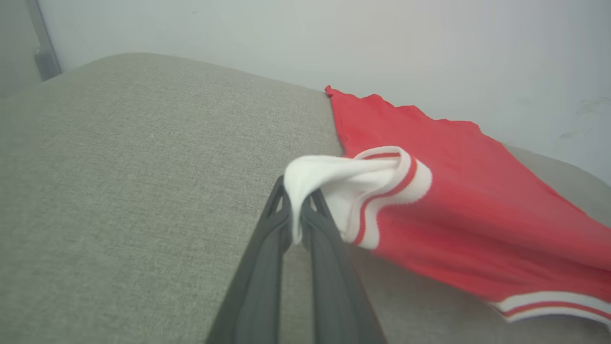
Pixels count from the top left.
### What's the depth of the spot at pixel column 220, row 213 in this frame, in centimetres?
Roughly 17.9 cm.

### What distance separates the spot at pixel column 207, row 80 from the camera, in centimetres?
About 35.6 cm.

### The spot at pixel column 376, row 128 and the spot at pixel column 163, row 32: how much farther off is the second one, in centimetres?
Something like 24.6 cm.

